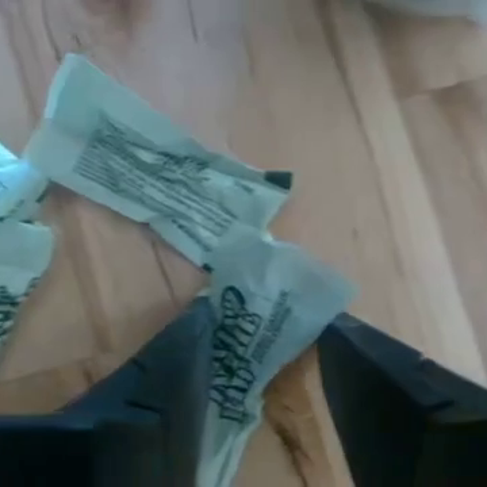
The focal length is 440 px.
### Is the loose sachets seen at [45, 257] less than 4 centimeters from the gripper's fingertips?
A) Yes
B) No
B) No

